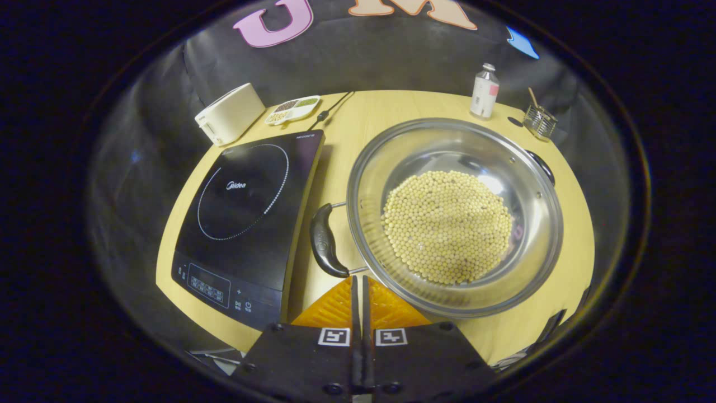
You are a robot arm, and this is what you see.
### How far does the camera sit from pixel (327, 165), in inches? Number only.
12.0

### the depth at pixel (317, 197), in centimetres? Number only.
27.2

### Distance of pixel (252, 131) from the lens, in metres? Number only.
0.436

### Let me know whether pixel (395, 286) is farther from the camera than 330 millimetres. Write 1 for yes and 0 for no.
0

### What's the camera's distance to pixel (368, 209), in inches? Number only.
8.1

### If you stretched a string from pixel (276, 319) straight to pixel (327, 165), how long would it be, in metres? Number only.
0.275

